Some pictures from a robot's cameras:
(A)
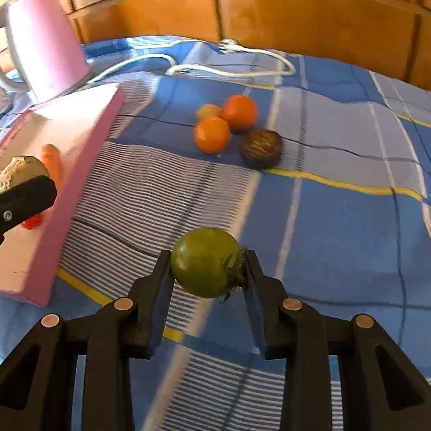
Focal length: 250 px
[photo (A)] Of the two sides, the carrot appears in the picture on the left.
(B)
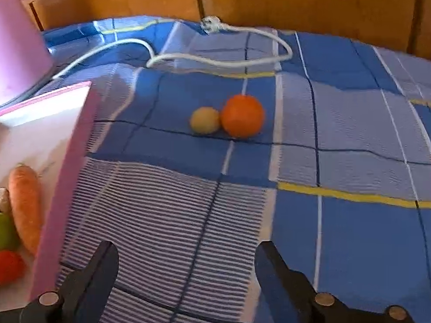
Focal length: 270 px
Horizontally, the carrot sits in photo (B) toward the left.
